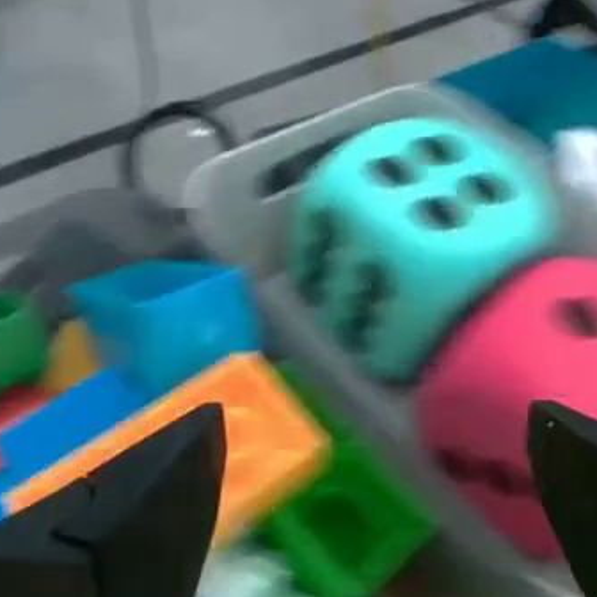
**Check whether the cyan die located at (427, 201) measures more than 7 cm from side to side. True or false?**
True

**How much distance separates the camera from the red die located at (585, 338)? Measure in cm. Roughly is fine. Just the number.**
18

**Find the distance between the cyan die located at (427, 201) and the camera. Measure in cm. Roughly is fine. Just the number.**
21

